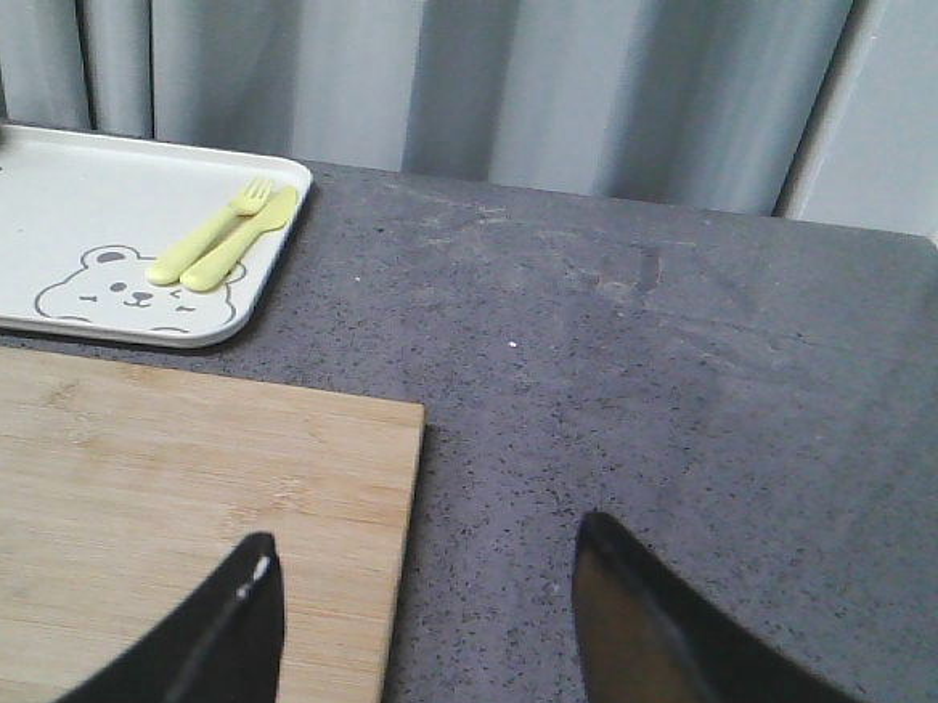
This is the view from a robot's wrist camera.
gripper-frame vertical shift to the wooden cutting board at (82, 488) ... Down: 9 centimeters.
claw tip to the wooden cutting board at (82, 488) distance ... 26 centimeters.
